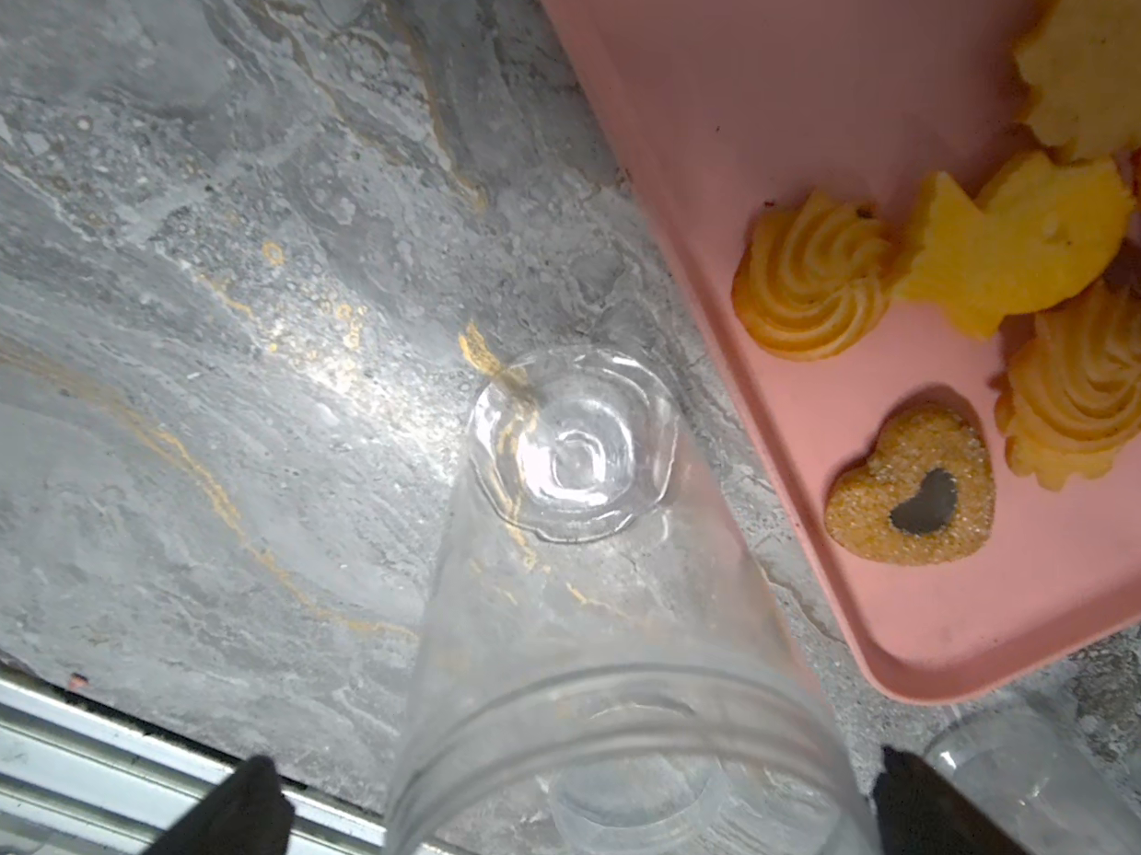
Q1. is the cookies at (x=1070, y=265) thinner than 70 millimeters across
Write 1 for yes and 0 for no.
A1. 1

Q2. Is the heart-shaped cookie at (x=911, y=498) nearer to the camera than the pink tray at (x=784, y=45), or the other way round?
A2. The pink tray

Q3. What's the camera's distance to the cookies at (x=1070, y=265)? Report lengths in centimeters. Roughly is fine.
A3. 15 centimeters

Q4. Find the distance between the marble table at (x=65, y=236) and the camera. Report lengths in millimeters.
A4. 150 millimeters

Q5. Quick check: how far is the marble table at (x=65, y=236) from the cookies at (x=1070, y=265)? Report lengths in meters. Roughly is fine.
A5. 0.24 meters

